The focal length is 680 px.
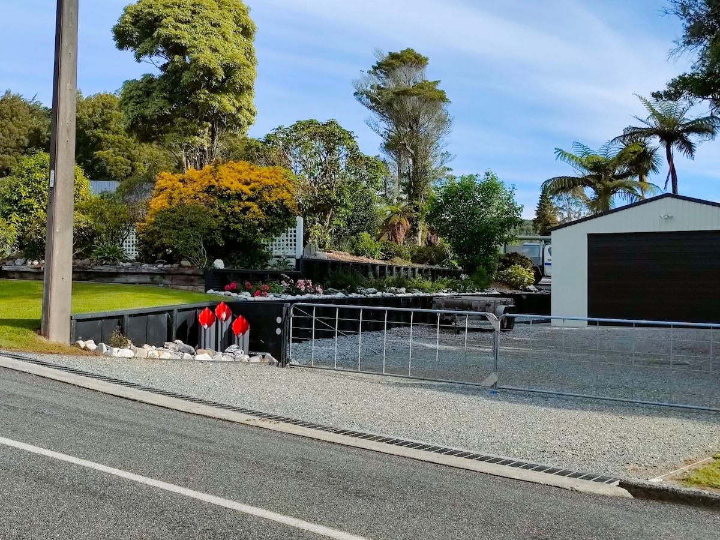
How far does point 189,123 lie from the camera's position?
84.0 ft

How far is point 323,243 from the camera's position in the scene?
77.9 feet

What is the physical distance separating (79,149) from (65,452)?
53883 mm

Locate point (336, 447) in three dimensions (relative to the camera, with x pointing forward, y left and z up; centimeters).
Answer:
(608, 21, -159)

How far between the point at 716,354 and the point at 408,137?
116ft

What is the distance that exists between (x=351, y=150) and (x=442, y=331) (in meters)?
13.4

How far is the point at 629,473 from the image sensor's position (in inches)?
215

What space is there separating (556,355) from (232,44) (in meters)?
20.3

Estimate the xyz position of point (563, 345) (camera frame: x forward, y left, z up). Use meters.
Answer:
(9.17, -2.75, -1.02)

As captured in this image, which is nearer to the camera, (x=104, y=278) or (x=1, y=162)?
(x=104, y=278)

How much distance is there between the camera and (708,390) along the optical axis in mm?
8805

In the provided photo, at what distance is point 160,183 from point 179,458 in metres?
15.6

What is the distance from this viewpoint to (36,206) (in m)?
20.0

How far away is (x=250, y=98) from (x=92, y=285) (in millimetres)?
12247

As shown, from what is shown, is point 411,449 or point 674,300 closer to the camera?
point 411,449

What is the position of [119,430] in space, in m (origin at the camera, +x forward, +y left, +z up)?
(6.05, 2.16, -1.44)

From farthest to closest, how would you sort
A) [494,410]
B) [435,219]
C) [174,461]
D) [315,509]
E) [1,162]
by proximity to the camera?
[1,162] → [435,219] → [494,410] → [174,461] → [315,509]

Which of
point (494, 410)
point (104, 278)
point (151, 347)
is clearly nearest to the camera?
point (494, 410)

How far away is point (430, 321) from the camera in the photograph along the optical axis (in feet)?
51.1

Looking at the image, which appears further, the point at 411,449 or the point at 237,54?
the point at 237,54

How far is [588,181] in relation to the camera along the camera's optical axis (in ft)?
113

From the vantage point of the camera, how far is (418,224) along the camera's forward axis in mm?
38250

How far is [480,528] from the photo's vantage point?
413cm
